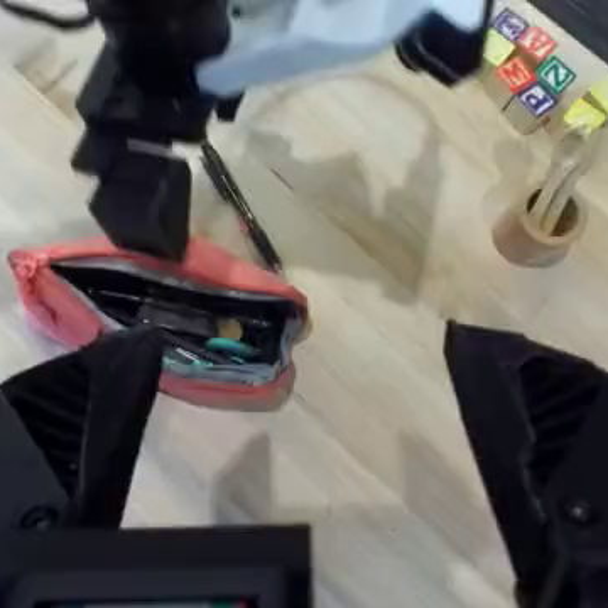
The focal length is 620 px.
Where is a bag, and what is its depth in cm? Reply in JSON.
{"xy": [97, 287], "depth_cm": 45.6}
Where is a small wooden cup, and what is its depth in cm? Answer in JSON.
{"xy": [532, 247], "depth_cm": 50.8}
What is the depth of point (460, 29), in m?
0.222
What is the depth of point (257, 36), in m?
0.271
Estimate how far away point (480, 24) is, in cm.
22.6
